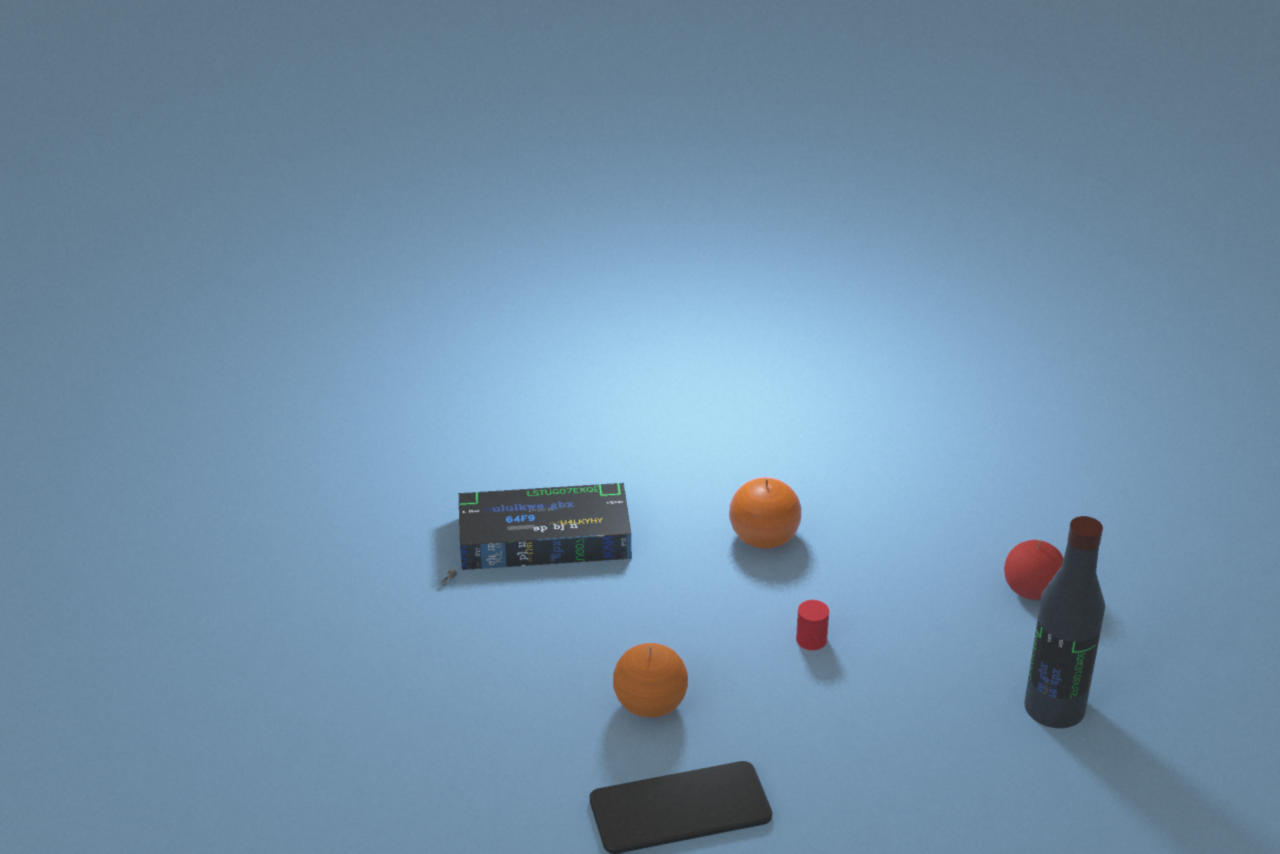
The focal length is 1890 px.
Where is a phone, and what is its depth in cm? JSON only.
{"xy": [679, 807], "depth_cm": 175.6}
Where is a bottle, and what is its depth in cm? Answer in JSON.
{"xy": [1067, 632], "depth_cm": 177.4}
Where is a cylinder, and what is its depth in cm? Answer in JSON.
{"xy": [812, 624], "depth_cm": 191.7}
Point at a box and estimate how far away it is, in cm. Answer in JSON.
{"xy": [544, 526], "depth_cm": 204.5}
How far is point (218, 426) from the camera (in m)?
2.25
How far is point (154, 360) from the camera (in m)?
2.37
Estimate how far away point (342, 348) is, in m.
2.39
